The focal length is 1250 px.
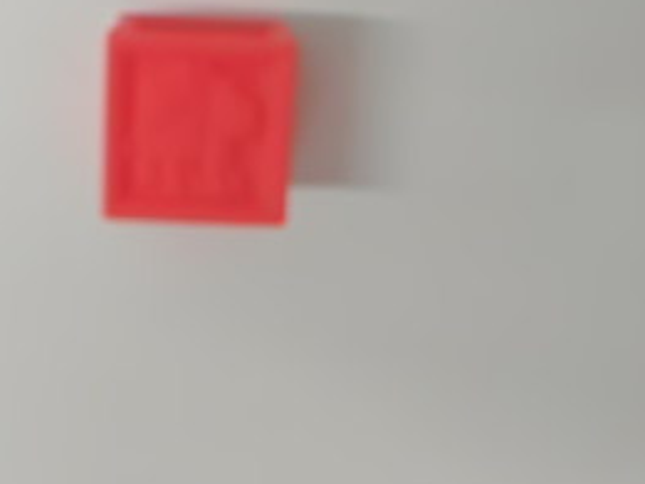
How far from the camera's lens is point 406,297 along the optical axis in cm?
42.7

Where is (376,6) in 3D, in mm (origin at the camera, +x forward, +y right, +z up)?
(401, 17, 75)

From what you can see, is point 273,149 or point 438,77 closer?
point 273,149

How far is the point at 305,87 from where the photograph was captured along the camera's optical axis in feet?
1.330

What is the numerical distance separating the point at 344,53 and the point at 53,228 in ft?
0.366

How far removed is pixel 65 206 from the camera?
409 millimetres

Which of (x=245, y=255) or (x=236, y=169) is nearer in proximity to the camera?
(x=236, y=169)

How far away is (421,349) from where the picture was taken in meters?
0.432

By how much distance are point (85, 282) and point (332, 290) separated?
0.274ft

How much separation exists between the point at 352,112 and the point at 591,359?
0.120 meters

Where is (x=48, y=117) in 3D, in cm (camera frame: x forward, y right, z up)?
(40.1, -8.9, 4.1)

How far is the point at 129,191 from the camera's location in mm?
358

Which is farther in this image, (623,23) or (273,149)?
(623,23)

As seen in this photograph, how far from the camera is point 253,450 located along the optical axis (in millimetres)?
437

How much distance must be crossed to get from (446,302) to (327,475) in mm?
75

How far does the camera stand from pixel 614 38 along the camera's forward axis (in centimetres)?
41.0

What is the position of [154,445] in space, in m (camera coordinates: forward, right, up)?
(0.433, -0.059, -0.071)

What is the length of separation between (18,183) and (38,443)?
0.093m

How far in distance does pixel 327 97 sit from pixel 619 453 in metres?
0.163

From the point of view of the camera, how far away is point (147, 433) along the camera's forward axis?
43.2 centimetres

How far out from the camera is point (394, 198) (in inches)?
16.43
